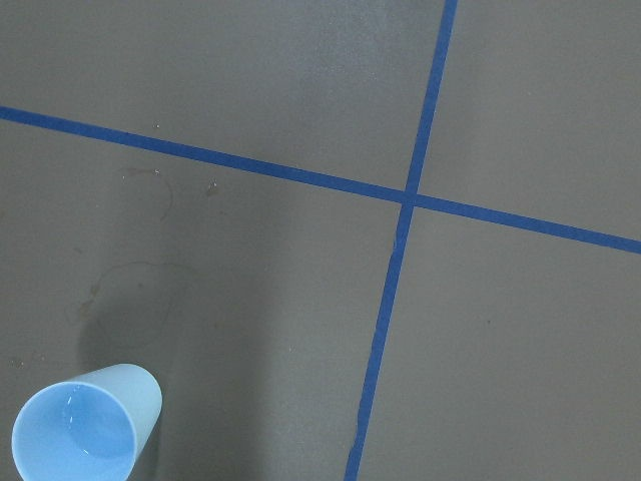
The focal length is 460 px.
> What's the distance to the cup at (143, 388) from the camera position, in centimetres? Round it. Return JSON.
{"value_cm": 33}
> What's the z-distance of point (165, 306) from the camera, in centimetres? Round it. Return JSON.
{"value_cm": 36}
> Quick one: depth of point (498, 352), in centimetres? Round it. Return JSON.
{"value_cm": 37}
> From the camera, how far is point (575, 313), in centimetres? Round it. Return JSON.
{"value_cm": 37}
> Give me the depth of point (47, 136). Answer in centimetres. Round it. Return JSON.
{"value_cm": 36}
> Tell me the distance between the camera and point (524, 317). Answer in centimetres. Round it. Return JSON.
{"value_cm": 37}
> Are the camera and point (302, 335) separated by more than 20 cm? Return JSON.
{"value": true}
